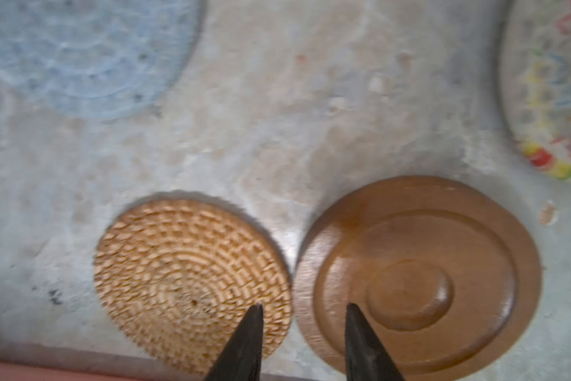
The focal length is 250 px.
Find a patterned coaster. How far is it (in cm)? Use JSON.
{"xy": [185, 266], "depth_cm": 12.5}
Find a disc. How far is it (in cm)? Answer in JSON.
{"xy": [417, 249], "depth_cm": 10.8}
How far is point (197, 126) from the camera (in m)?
0.11
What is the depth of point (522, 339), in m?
0.13
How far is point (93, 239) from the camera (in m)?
0.13
